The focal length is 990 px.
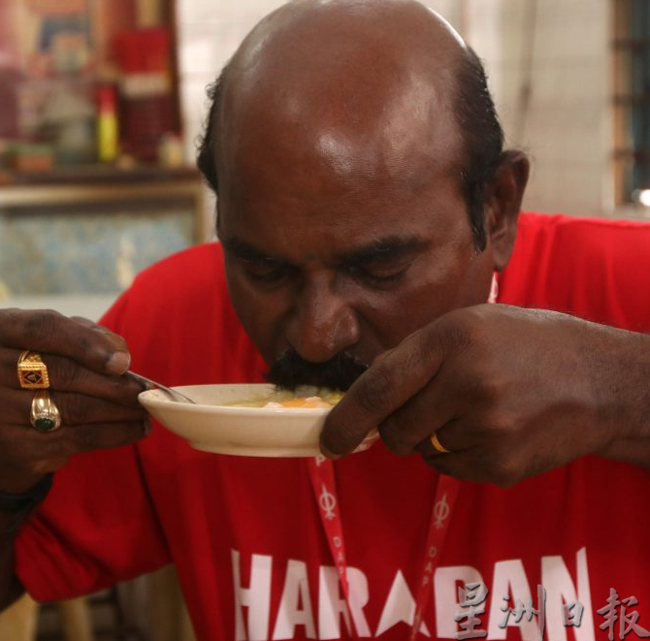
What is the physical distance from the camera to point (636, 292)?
1449mm

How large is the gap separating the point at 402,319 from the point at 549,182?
4.48 meters

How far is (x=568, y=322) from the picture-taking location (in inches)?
42.4

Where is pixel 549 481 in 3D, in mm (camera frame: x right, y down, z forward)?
(318, 228, 1400)

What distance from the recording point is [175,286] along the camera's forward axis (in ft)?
5.59

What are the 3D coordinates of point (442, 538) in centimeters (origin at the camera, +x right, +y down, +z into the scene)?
(16, 30, 137)

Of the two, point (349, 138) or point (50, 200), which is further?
point (50, 200)

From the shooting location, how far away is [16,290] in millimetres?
5147

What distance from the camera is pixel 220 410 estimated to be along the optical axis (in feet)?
3.30

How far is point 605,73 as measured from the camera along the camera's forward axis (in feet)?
16.2

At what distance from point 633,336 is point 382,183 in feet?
1.15

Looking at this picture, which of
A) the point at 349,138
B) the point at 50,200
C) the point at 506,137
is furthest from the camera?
the point at 50,200

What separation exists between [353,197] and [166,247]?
13.5 ft

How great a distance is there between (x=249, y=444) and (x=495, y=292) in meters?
0.59

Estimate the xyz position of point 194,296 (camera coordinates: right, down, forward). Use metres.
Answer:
(-0.22, -0.04, 1.69)

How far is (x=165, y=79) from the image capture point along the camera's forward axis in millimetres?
5417

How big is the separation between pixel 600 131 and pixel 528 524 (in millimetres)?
4020

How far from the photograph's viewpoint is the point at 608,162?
5.05 m

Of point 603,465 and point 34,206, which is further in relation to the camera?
point 34,206

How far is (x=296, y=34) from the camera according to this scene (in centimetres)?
128

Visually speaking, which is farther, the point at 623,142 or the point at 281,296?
the point at 623,142

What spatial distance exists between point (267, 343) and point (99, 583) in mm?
534

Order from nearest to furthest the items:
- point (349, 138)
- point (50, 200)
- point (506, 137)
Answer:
point (349, 138)
point (506, 137)
point (50, 200)
